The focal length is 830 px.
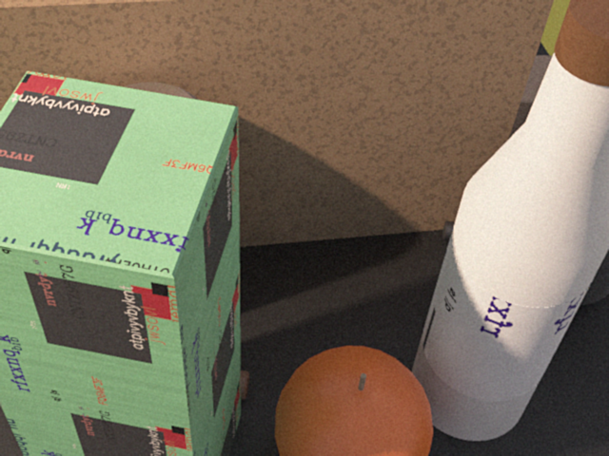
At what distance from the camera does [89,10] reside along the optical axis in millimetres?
353

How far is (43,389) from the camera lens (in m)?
0.28

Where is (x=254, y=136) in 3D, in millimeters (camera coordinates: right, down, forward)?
(-25, -47, 423)

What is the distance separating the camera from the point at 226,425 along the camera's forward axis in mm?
372

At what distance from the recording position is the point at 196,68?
385 mm

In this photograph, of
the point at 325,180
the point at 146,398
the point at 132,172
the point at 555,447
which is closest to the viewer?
the point at 132,172

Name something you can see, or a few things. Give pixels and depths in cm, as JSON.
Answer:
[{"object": "bottle", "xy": [523, 244], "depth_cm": 30.7}]

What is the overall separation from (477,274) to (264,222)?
17.3cm

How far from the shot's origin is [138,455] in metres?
0.31

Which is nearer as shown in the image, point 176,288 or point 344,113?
point 176,288

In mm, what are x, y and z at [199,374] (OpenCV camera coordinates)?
(-35, 50, 280)

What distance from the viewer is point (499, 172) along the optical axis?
310mm

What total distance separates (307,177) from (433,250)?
9.5cm

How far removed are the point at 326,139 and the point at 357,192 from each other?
48 millimetres

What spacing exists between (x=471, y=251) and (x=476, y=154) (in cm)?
14.4

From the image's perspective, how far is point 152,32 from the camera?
1.201 feet

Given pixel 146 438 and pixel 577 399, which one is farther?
pixel 577 399

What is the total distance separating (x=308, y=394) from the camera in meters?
0.36
